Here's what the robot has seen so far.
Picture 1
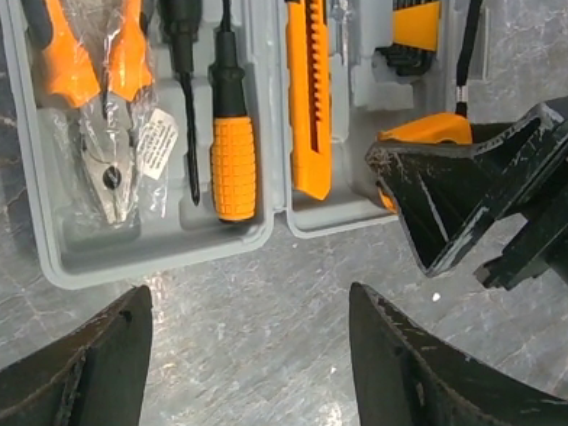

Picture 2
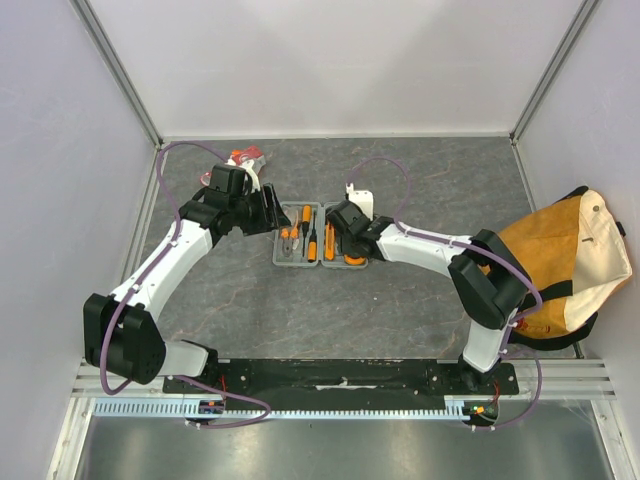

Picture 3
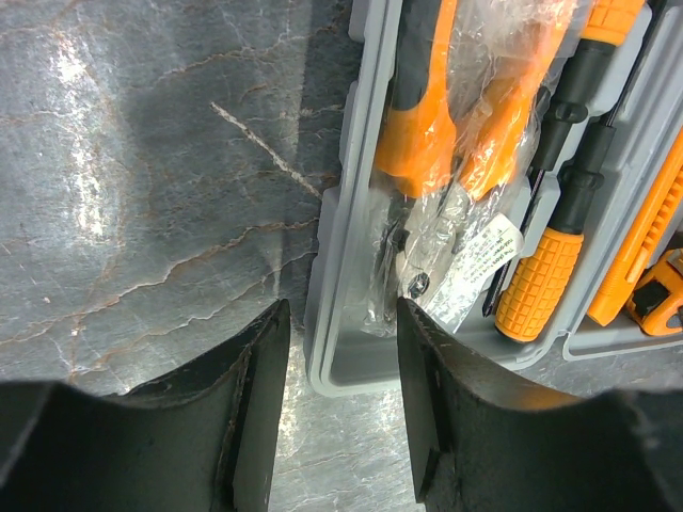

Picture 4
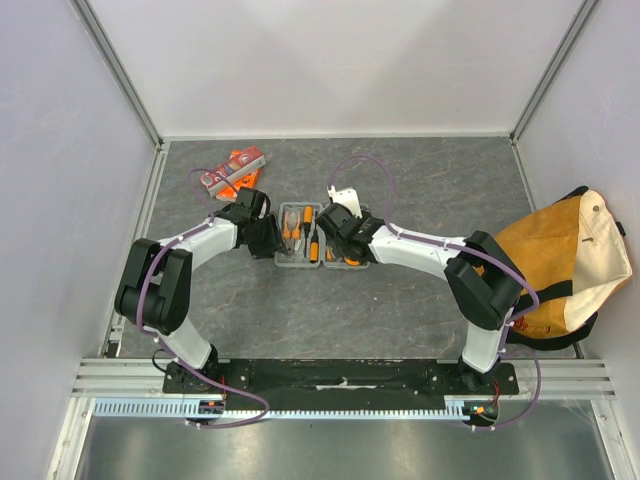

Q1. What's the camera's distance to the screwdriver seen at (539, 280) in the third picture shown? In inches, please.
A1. From the lens, the screwdriver seen at (539, 280) in the third picture shown is about 7 inches away.

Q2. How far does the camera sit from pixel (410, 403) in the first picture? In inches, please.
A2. The estimated depth of pixel (410, 403) in the first picture from the camera is 4 inches.

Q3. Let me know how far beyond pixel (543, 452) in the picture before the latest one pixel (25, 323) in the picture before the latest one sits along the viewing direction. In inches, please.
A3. The depth gap between pixel (543, 452) in the picture before the latest one and the farther pixel (25, 323) in the picture before the latest one is 3 inches.

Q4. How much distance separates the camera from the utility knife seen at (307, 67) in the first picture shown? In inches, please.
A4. The photo places the utility knife seen at (307, 67) in the first picture shown at a depth of 12 inches.

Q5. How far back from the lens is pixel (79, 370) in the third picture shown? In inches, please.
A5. By my estimate, pixel (79, 370) in the third picture shown is 6 inches from the camera.

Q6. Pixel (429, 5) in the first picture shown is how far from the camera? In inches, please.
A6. The estimated depth of pixel (429, 5) in the first picture shown from the camera is 13 inches.

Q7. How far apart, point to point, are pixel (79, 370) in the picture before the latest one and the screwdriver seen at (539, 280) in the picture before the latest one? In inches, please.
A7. Between pixel (79, 370) in the picture before the latest one and the screwdriver seen at (539, 280) in the picture before the latest one, the distance is 7 inches.

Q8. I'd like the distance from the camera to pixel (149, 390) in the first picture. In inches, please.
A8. The camera sees pixel (149, 390) in the first picture at a depth of 12 inches.

